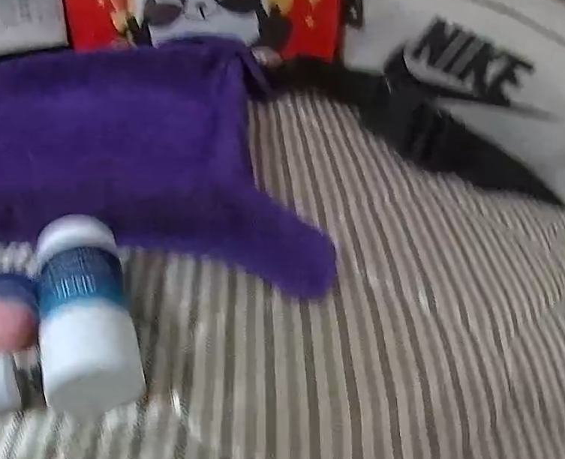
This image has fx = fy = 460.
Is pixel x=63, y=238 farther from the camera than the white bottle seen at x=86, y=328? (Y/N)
Y

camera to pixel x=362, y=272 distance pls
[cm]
About 22.3 centimetres from the camera.

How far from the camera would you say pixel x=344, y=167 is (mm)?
Approximately 298 millimetres.

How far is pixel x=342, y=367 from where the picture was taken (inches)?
It's 7.0 inches away.

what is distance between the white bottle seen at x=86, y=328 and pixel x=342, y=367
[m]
The distance is about 0.100 metres.

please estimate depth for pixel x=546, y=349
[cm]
Its depth is about 20.3 centimetres.

